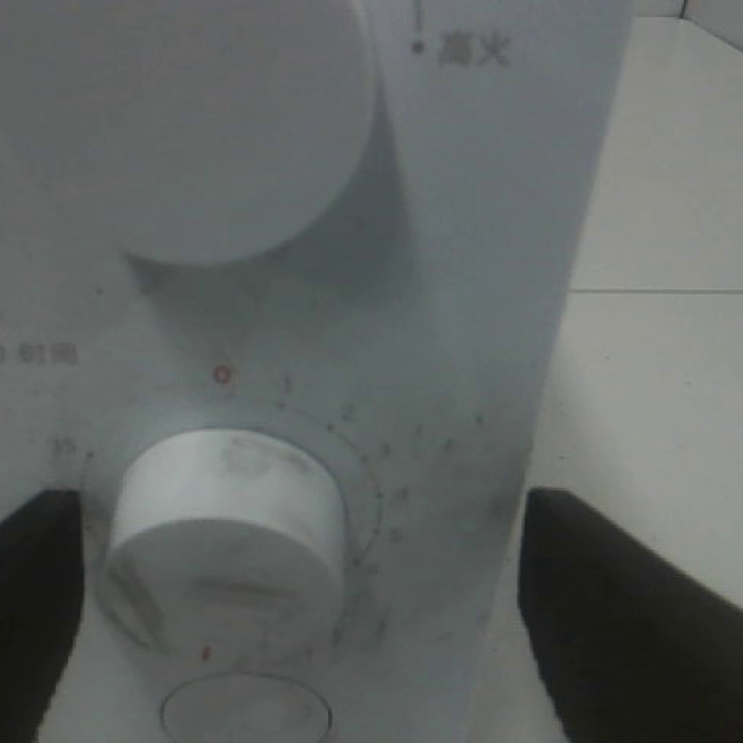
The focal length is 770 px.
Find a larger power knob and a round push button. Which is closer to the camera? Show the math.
Larger power knob: at (181, 126), depth: about 7.7 cm
Round push button: at (249, 717), depth: about 16.4 cm
Comparison: 7.7 < 16.4
Closer: larger power knob
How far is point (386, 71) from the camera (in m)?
0.088
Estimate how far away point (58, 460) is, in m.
0.123
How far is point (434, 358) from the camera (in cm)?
11.1
